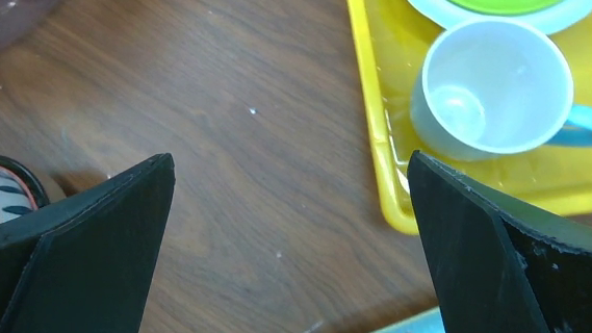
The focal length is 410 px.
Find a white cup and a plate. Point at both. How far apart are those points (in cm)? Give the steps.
White cup: at (494, 93), depth ≈ 30.3 cm
Plate: at (559, 17), depth ≈ 30.2 cm
Gap across the image ≈ 7.5 cm
Depth gap = 30.3 - 30.2 = 0.1 cm
Total distance = sqrt(gap across the image^2 + depth gap^2) = sqrt(7.5^2 + 0.1^2) = 7.5 cm
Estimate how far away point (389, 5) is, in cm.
36.1
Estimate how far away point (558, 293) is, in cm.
6.5
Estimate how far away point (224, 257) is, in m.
0.334
